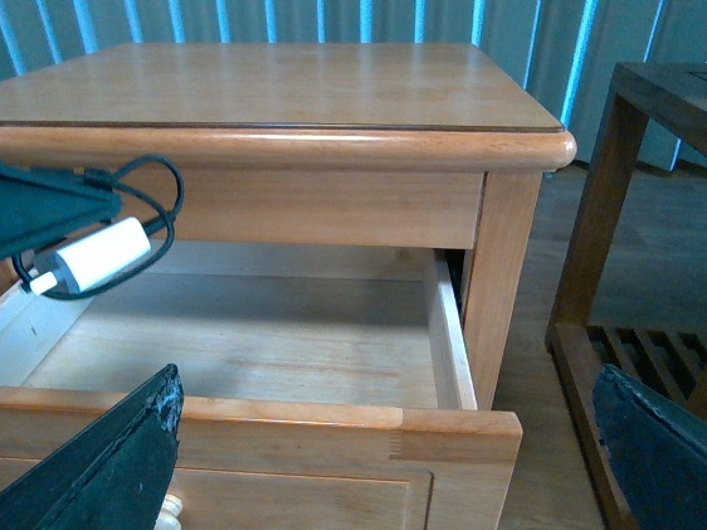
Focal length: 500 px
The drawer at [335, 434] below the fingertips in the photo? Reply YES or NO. YES.
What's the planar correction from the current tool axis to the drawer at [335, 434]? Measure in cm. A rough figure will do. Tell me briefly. Move the gripper 1cm left and 12cm down.
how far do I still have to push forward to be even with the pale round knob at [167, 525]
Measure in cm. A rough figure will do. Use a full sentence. For the fingertips to be even with the pale round knob at [167, 525], the arm must advance 8cm.
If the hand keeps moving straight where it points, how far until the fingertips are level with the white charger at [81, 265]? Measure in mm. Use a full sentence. The approach depth from the fingertips to the white charger at [81, 265] is about 105mm.
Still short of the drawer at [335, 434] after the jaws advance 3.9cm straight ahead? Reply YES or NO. YES.
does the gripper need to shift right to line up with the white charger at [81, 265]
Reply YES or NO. NO.
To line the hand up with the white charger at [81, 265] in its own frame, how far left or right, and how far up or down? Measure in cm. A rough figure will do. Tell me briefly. The gripper should go 12cm left and 4cm down.
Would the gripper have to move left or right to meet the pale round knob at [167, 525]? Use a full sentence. For alignment with the pale round knob at [167, 525], the direction of travel is left.
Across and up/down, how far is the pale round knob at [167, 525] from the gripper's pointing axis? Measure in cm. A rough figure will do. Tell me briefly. The gripper should go 10cm left and 18cm down.
